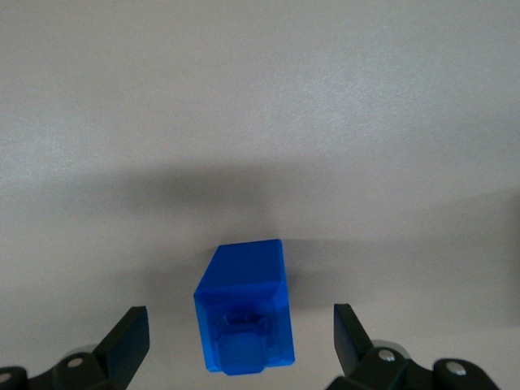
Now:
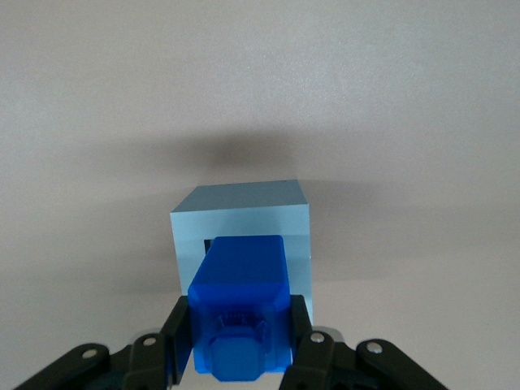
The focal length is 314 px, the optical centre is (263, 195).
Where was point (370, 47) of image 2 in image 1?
out of view
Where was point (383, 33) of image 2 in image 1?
out of view
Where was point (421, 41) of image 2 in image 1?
out of view
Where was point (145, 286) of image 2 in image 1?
[457, 326]
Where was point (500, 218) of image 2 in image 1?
out of view
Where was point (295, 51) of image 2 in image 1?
out of view
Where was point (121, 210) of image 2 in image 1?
[439, 222]
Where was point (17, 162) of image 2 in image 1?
[306, 166]
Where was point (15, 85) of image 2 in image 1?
[319, 63]
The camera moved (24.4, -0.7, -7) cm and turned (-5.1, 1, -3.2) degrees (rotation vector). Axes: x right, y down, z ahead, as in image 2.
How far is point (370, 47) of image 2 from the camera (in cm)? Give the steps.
Same point in image 1: out of view, so can't triangulate
Depth ≈ 24.9 cm
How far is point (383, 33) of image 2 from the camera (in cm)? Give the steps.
Same point in image 1: out of view, so can't triangulate
Depth ≈ 24.6 cm
